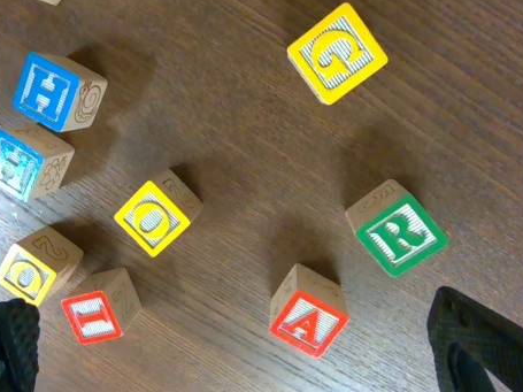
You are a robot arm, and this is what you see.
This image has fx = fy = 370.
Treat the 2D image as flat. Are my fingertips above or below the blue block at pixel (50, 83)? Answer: Below.
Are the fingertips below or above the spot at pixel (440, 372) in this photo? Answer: Above.
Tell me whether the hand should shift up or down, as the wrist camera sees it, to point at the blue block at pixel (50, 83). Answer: Up.
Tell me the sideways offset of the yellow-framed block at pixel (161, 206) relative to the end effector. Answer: Left: 0.030 m.
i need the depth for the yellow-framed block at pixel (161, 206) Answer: 0.187 m.
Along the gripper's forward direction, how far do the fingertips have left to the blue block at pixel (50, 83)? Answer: 0.115 m.
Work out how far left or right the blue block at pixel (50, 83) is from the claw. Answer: Left: 0.084 m.
